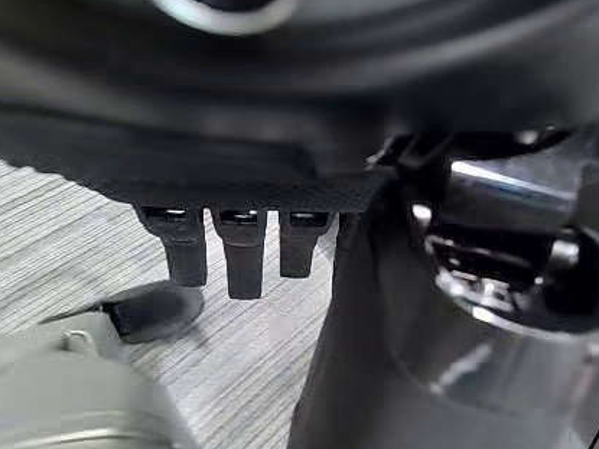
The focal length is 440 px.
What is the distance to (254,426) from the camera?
61.5cm

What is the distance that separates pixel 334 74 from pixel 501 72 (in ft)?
0.071

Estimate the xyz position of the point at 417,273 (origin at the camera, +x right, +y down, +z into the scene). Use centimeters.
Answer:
(1.8, 0.7, 6.4)

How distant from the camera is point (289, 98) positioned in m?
0.060

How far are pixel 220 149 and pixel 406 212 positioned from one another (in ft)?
0.100

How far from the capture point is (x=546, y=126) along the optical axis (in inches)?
2.57

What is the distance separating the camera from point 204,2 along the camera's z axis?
0.173 feet

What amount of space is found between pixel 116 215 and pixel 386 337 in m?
0.610

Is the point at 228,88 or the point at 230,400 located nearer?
the point at 228,88

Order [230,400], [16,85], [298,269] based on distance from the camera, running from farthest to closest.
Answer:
[230,400], [298,269], [16,85]

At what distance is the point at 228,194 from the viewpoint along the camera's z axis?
0.088m

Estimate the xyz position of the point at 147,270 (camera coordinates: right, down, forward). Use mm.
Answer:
(-206, 64, 597)

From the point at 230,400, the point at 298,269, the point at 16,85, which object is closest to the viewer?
the point at 16,85

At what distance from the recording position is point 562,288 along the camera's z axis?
6.6 centimetres

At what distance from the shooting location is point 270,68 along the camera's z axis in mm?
57

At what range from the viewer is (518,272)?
69 mm

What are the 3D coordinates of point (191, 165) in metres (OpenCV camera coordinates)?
(-0.018, -0.010, 0.074)

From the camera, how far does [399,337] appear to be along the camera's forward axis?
0.219 feet

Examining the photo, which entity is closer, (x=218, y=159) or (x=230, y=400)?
(x=218, y=159)

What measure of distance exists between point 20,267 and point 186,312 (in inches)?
8.75

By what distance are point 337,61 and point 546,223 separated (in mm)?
40

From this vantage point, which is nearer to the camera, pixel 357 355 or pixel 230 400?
pixel 357 355

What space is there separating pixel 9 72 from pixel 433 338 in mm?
66
